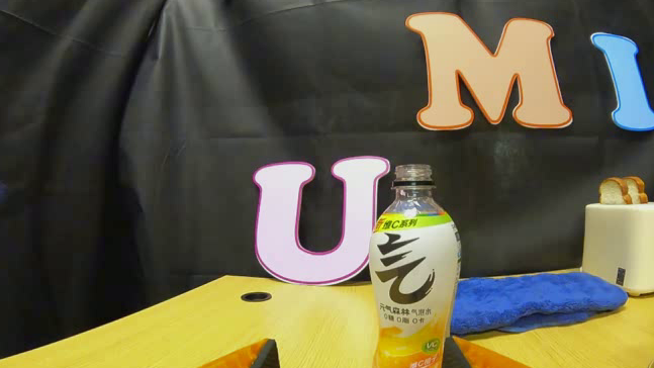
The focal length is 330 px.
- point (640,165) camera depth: 19.7 inches
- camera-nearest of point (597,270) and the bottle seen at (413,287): the bottle seen at (413,287)
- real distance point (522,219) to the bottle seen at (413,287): 22.1 inches
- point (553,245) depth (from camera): 22.8 inches
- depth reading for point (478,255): 25.0 inches
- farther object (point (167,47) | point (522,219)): point (167,47)
